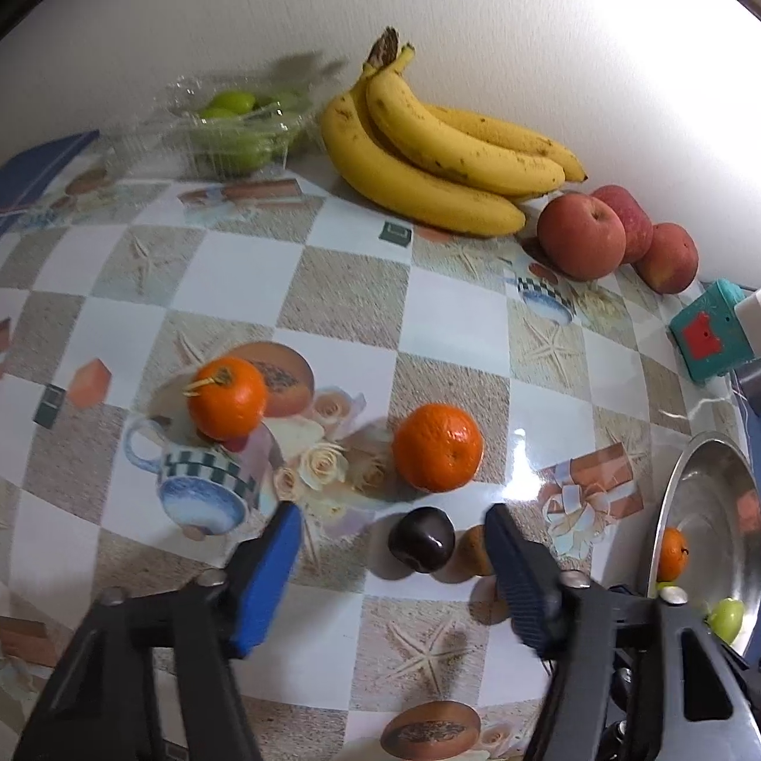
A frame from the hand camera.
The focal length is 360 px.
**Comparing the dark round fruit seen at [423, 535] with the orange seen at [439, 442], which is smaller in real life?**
the dark round fruit

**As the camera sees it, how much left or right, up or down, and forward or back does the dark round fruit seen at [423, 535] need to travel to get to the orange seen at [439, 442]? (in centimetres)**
0.6 centimetres to the right; 3.9 centimetres up; 0.2 centimetres forward

